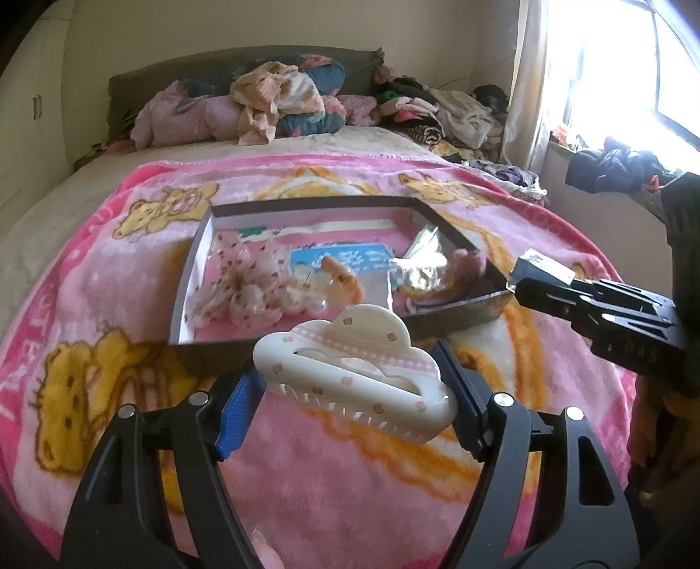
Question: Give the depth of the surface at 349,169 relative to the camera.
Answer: Relative to the camera, the surface at 349,169 sits at a depth of 0.588 meters.

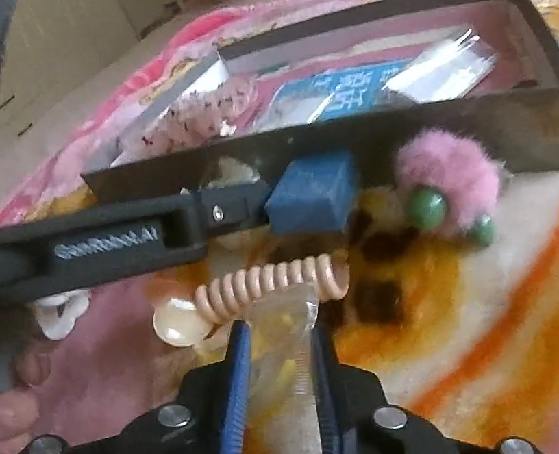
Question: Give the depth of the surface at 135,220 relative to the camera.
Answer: Relative to the camera, the surface at 135,220 sits at a depth of 0.116 meters.

